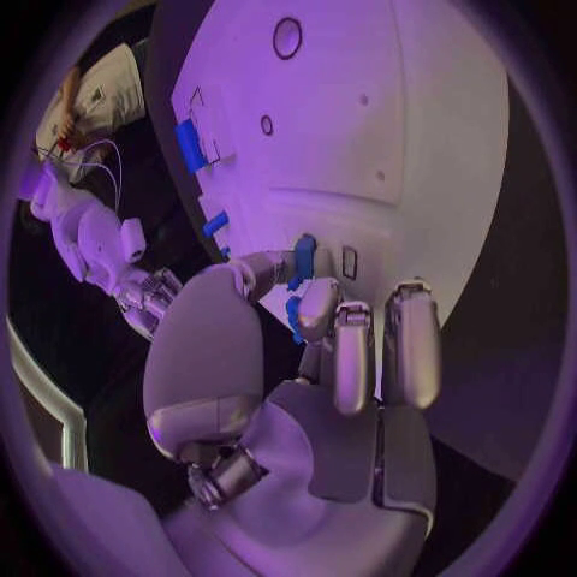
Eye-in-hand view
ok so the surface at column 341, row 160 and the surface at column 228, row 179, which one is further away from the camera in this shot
the surface at column 228, row 179

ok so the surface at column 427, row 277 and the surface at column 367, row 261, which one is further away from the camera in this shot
the surface at column 367, row 261

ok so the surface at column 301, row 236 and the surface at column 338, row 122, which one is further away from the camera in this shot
the surface at column 301, row 236

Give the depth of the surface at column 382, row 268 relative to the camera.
3.8 in

